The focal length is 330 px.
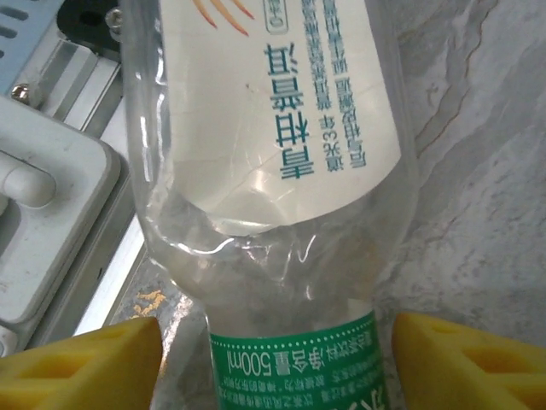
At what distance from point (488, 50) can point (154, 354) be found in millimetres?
150

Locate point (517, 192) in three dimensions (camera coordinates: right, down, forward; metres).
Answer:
(0.079, -0.004, 0.108)

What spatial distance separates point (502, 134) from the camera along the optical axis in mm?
112

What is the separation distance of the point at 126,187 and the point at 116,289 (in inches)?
1.46

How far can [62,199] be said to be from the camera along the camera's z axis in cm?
11.4

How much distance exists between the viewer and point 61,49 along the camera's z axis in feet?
0.47

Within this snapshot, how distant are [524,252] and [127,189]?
0.14 m

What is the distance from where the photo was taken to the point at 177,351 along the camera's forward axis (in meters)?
0.11

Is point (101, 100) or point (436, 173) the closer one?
point (436, 173)

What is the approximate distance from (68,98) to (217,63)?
0.10 m

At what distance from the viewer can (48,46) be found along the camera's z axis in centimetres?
14.6

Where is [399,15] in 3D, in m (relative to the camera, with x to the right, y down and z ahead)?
(0.049, -0.073, 0.128)

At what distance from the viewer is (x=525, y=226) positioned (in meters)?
0.10

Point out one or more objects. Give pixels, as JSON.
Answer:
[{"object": "bottle", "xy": [273, 171]}]

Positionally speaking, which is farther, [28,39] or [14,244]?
[28,39]

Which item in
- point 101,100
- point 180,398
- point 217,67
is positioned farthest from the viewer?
point 101,100

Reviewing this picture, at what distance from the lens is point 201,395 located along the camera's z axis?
0.346 feet

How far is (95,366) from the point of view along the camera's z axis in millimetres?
64
